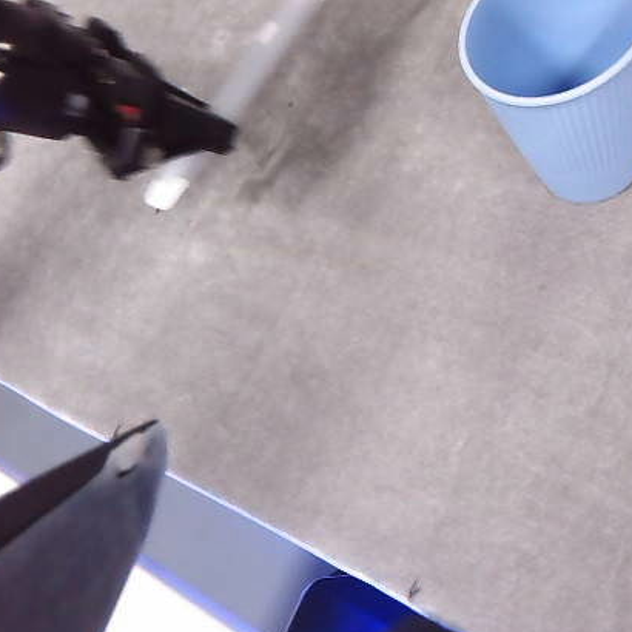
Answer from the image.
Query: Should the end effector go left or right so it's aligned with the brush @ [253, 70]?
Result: Left.
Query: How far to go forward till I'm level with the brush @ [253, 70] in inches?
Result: About 16.7 inches.
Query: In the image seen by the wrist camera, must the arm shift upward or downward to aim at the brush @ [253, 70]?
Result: Up.
